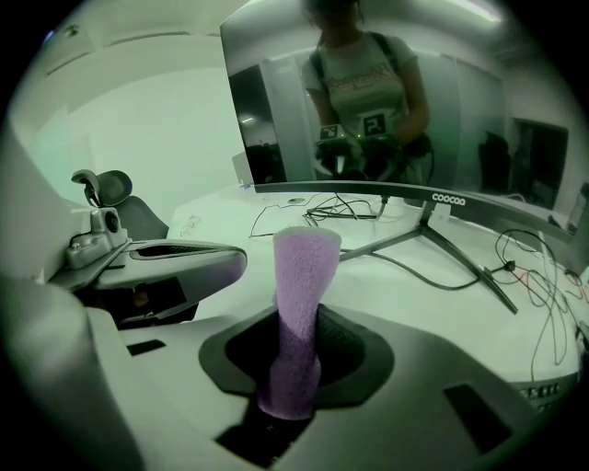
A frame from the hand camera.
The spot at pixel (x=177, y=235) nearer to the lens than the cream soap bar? no cream soap bar visible
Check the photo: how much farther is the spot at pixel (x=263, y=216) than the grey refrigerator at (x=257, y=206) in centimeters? not in this picture
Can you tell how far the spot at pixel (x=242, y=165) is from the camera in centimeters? 94.8
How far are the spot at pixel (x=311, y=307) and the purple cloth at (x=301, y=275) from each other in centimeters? 2.3
